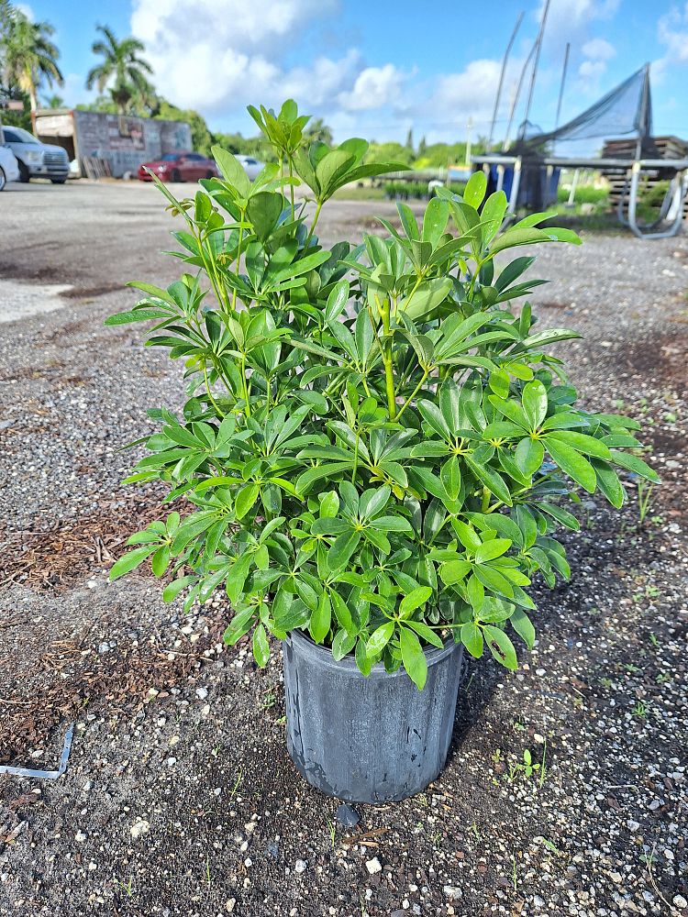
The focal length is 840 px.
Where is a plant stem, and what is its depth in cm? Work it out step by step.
Position in the image: (238, 257)
Edges: (233, 311), (243, 210)
Span in pixels = sqrt((243 - 233)^2 + (311 - 210)^2) = 101 px
Real span: about 13.8 cm
Depth = focal length * real span / span in pixels = 840 * 13.8 / 101 = 114.8 cm
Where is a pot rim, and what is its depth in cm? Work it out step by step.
Position in the image: (350, 660)
Edges: (284, 642), (462, 649)
Span in pixels = sqrt((462 - 284)^2 + (649 - 642)^2) = 178 px
Real span: about 27.1 cm
Depth = focal length * real span / span in pixels = 840 * 27.1 / 178 = 127.9 cm
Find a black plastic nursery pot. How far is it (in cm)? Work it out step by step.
Position in the image: (367, 721)
Edges: (286, 708), (449, 735)
Span in pixels = sqrt((449 - 286)^2 + (735 - 708)^2) = 165 px
Real span: about 26.9 cm
Depth = focal length * real span / span in pixels = 840 * 26.9 / 165 = 136.9 cm
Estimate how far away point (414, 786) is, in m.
1.422
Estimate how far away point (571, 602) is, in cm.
193.4
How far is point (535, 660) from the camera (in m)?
1.757
